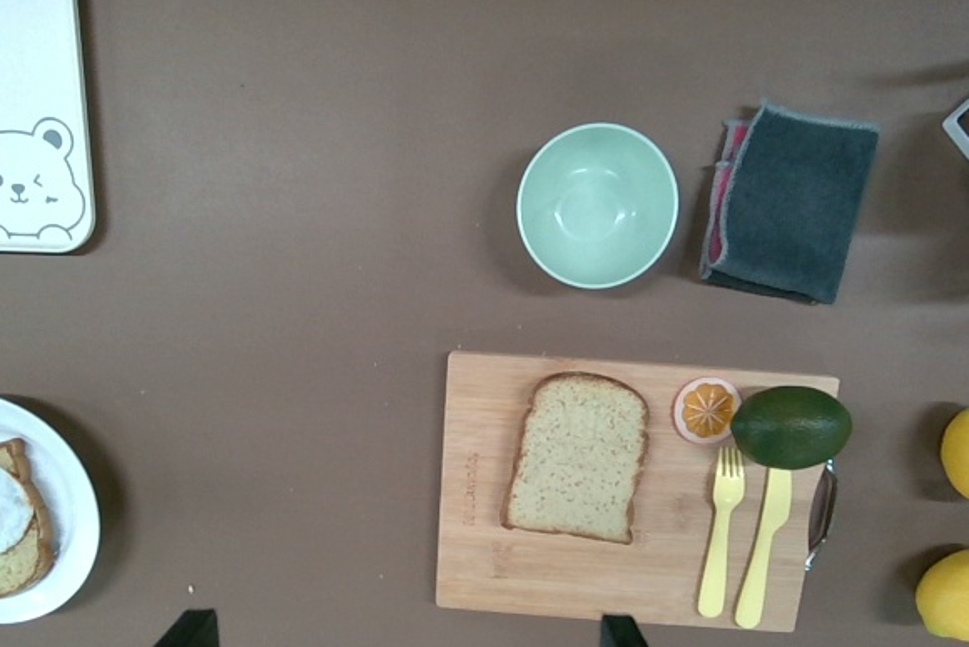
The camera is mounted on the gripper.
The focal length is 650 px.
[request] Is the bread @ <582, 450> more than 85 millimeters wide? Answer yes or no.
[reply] yes
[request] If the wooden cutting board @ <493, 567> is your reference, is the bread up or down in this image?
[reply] up
